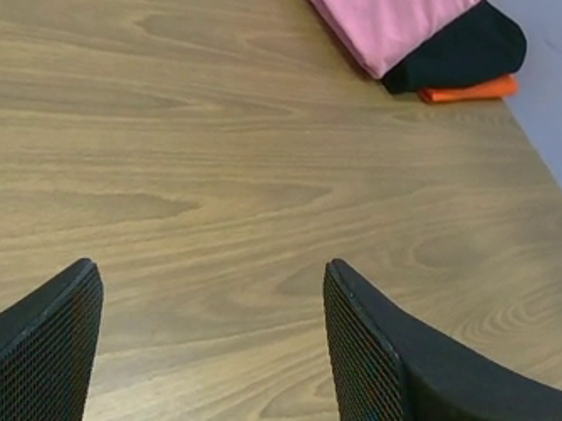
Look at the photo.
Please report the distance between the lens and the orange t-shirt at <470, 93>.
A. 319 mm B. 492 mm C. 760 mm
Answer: C
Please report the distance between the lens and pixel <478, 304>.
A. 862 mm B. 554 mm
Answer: B
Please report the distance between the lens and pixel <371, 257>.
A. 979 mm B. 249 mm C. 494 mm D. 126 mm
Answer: C
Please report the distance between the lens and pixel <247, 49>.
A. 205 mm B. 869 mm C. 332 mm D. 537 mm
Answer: D
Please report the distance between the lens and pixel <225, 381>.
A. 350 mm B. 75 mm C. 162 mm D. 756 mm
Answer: A
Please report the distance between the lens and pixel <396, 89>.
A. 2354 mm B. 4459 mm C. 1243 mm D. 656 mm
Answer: D
